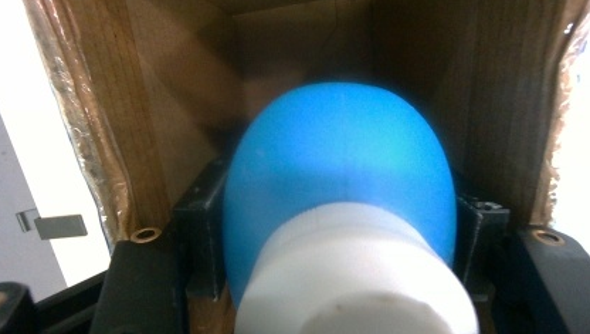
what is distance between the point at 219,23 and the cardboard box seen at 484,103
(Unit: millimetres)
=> 138 millimetres
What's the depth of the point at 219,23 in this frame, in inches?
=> 6.6 inches
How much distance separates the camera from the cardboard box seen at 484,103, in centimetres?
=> 8.9 centimetres
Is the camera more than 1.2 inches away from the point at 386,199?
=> yep
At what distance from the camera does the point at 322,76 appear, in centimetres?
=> 21.6 centimetres
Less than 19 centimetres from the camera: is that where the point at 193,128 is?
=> yep
